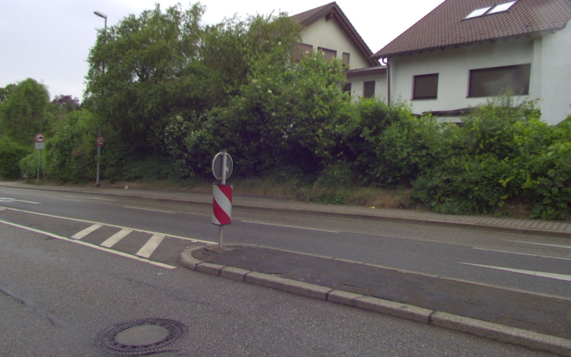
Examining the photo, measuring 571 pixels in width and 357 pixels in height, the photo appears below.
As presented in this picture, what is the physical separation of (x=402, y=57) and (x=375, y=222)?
50.9 feet

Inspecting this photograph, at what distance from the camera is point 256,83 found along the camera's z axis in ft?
55.3

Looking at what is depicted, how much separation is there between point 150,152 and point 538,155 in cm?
2016

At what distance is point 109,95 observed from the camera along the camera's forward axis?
74.6 ft

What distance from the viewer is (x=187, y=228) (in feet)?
35.0

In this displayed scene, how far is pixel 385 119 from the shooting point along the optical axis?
15831mm

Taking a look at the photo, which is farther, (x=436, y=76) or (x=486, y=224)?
(x=436, y=76)

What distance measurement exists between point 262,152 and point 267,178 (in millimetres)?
1110

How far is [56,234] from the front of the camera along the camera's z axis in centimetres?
939

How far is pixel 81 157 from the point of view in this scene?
88.8ft

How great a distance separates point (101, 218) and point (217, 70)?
9768 mm

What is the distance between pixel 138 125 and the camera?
2256 centimetres

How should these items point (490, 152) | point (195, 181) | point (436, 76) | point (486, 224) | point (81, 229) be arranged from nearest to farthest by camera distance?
1. point (81, 229)
2. point (486, 224)
3. point (490, 152)
4. point (195, 181)
5. point (436, 76)

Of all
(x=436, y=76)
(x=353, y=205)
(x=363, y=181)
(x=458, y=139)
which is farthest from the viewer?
(x=436, y=76)

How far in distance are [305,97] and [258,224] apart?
20.6ft

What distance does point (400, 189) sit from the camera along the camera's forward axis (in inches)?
608

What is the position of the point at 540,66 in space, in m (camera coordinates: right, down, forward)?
(10.94, -4.69, 19.41)

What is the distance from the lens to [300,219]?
1337 cm

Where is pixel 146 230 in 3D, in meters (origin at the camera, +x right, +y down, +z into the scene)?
(-3.33, 1.20, 10.41)

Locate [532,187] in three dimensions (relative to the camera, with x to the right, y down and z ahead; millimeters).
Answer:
(6498, 219, 12091)

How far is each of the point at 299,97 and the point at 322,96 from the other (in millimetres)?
1037

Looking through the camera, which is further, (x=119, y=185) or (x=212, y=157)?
(x=119, y=185)

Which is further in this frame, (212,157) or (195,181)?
(195,181)
